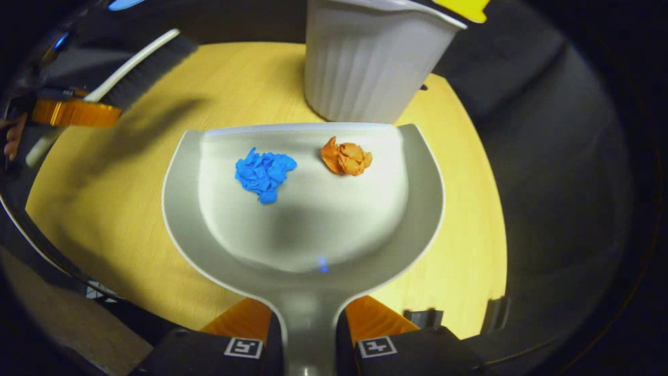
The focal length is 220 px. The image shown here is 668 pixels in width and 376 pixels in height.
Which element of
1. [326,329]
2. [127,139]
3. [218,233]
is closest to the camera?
[326,329]

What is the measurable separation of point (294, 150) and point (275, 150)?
0.055 feet

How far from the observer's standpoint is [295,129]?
0.588 feet

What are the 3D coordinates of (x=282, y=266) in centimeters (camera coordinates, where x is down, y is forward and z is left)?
(6.5, 14.5, 3.6)

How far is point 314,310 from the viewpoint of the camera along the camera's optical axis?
0.331 ft

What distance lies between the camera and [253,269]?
0.450 feet

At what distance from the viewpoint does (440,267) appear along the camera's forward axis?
24.1 centimetres

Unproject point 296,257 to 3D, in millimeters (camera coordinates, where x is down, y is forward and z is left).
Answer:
(58, 150, 27)

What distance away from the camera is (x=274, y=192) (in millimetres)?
171

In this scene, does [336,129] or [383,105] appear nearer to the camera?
[336,129]

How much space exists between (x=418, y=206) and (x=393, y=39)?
185 millimetres

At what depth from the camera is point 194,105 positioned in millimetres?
315

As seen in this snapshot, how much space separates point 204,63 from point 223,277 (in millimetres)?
574

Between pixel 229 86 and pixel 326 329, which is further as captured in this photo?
pixel 229 86

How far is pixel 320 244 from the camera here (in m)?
0.157

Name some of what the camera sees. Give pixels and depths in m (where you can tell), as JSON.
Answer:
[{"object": "round yellow wooden table", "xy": [110, 173]}, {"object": "crumpled blue scrap", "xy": [264, 173], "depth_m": 0.172}, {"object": "grey dustpan", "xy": [305, 240], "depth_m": 0.158}, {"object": "white ribbed garbage bin", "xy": [370, 61], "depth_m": 0.199}, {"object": "broom", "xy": [140, 75]}, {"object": "orange scrap", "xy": [347, 156], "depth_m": 0.174}]

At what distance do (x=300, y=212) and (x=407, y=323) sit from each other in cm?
11.9

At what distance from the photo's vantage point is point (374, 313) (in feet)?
0.313
